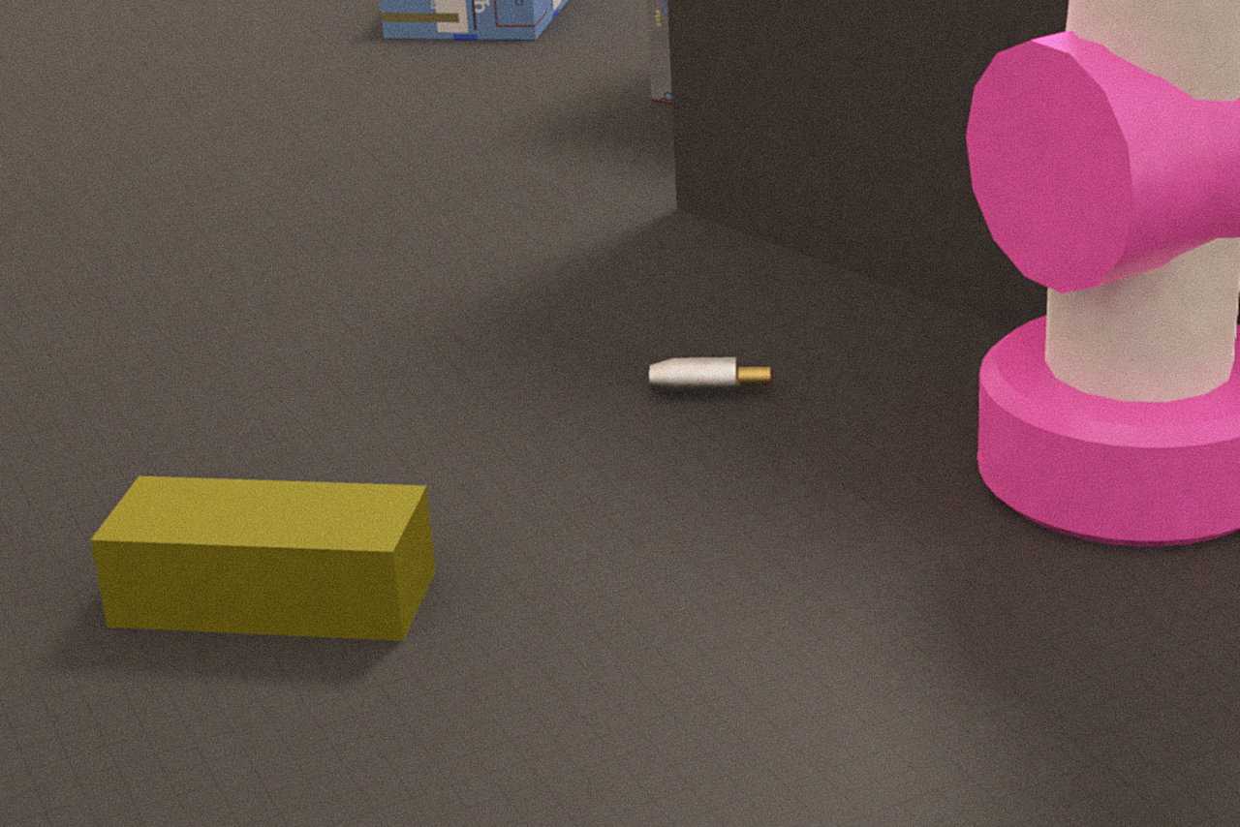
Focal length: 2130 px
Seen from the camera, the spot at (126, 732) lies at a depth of 49.9 cm.
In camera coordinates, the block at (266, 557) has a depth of 52.4 cm.
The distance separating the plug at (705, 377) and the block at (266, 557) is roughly 16.4 cm.
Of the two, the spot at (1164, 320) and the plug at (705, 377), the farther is the plug at (705, 377).
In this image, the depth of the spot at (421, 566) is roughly 54.4 cm.
